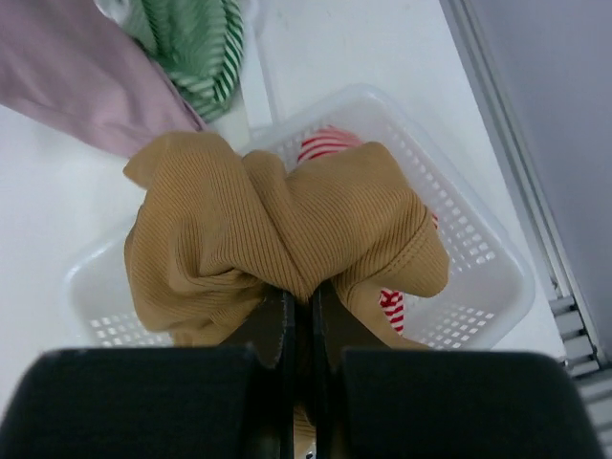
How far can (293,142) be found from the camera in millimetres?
353

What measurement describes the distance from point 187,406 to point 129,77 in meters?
0.403

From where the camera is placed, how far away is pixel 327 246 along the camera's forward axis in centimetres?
12.5

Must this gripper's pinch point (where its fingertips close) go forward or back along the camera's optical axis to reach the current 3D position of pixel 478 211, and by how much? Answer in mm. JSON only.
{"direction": "forward", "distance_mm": 190}

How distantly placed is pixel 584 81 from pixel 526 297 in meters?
0.280

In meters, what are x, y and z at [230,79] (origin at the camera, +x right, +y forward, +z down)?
(-0.091, 0.428, -0.177)

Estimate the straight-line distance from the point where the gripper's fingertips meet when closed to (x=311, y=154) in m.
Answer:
0.215

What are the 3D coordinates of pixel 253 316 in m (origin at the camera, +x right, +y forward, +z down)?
(-0.015, 0.098, 0.022)

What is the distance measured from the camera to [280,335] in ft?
0.283

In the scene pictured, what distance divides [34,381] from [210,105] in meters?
0.442

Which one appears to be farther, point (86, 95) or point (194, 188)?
point (86, 95)

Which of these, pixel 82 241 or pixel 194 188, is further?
pixel 82 241

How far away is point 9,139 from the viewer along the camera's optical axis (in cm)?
42.7

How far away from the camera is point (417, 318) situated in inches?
15.99

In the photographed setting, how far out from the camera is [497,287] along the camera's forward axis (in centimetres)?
34.4

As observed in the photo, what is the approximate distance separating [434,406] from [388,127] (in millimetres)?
360

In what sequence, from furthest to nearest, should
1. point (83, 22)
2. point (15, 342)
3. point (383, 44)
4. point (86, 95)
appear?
1. point (383, 44)
2. point (15, 342)
3. point (86, 95)
4. point (83, 22)

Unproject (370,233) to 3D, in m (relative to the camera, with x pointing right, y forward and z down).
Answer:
(0.021, 0.130, 0.000)

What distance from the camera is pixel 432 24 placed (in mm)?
509

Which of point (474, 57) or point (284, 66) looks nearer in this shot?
point (284, 66)

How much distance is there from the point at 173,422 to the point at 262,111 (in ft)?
1.440

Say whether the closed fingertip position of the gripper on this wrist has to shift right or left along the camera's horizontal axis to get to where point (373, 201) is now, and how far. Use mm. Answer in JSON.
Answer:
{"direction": "right", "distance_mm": 24}

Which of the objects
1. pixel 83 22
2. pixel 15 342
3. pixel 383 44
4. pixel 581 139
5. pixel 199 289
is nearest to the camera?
pixel 199 289

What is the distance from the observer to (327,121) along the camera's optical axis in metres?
0.359

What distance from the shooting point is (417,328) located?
1.294 feet

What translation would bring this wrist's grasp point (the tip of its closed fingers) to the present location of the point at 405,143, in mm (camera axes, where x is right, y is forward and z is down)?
(94, 210, -106)

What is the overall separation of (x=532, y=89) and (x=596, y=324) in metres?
0.314
